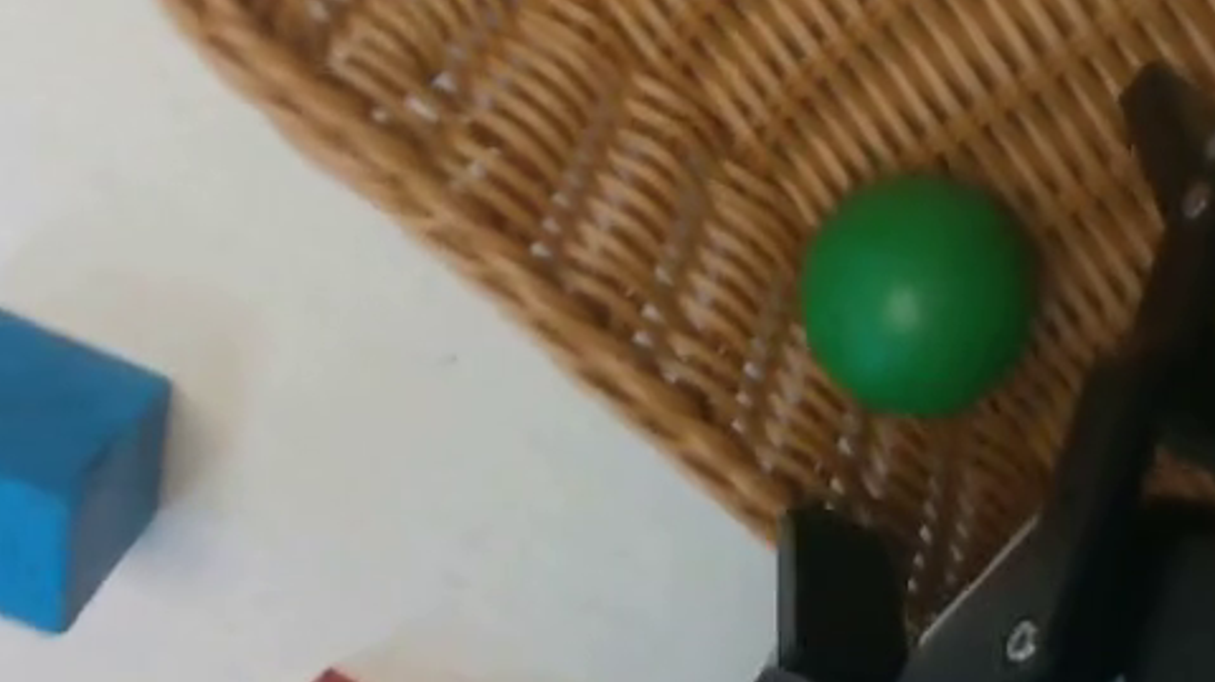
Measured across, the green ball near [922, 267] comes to 4.2 cm.
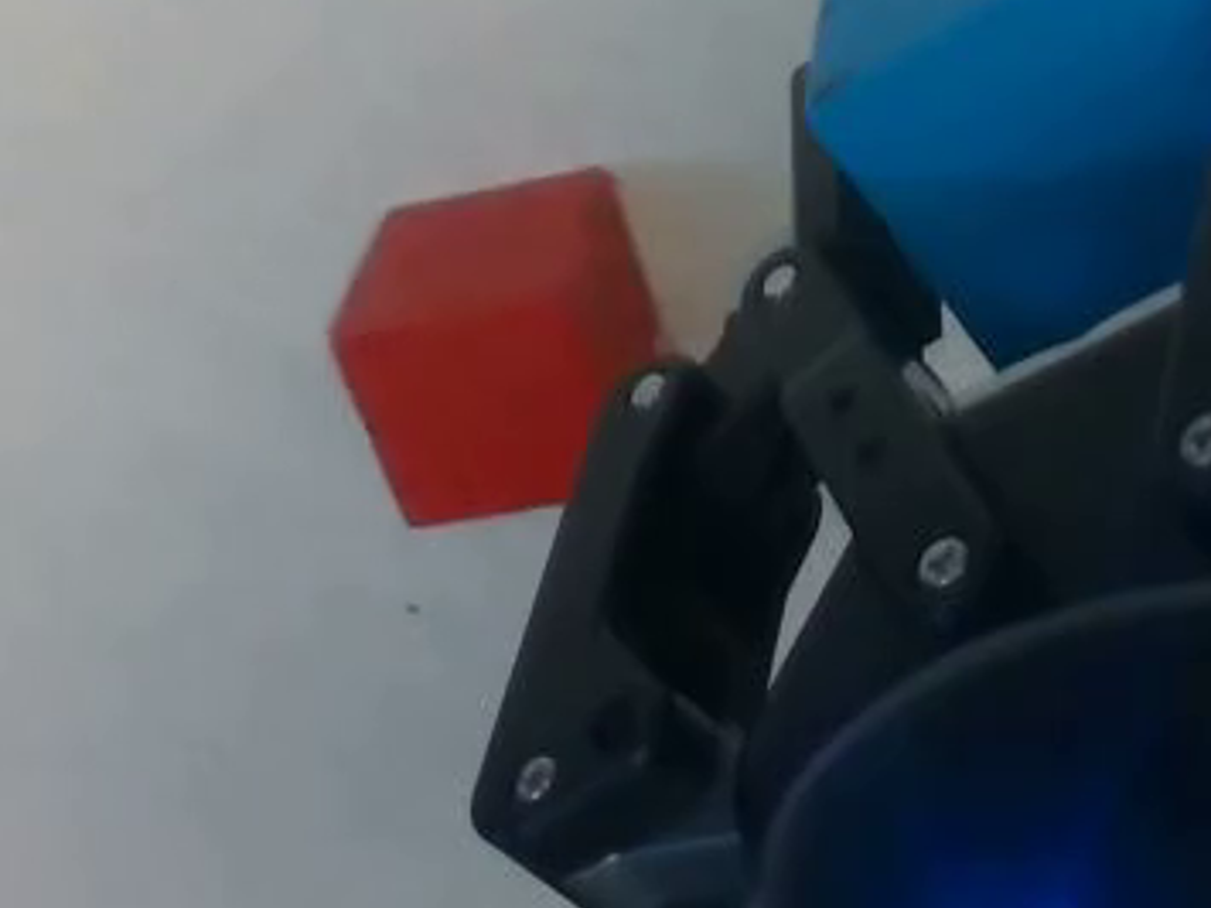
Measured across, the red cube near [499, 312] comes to 6.7 cm.
